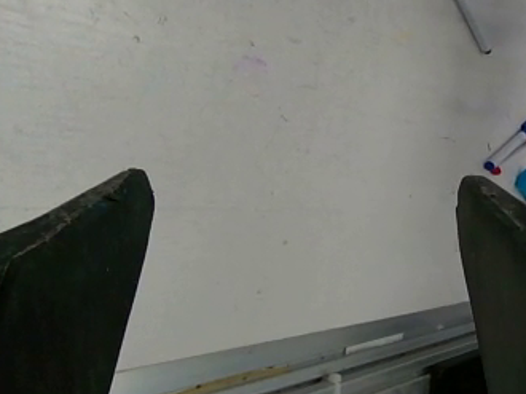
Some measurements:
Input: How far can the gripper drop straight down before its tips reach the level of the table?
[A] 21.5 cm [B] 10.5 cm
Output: A
